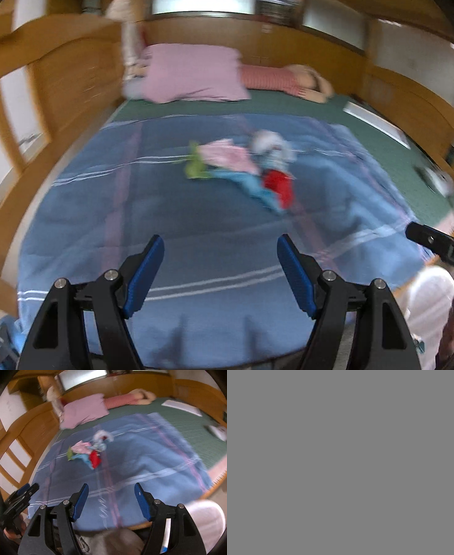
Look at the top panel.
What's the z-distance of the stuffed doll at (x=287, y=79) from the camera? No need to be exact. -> about 99 cm
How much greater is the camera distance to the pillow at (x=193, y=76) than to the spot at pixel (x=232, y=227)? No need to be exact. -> about 44 cm
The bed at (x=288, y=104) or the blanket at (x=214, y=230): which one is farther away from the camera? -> the bed
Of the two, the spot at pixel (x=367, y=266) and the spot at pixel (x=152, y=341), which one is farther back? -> the spot at pixel (x=367, y=266)
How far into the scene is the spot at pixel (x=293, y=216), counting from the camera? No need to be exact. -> about 35 cm
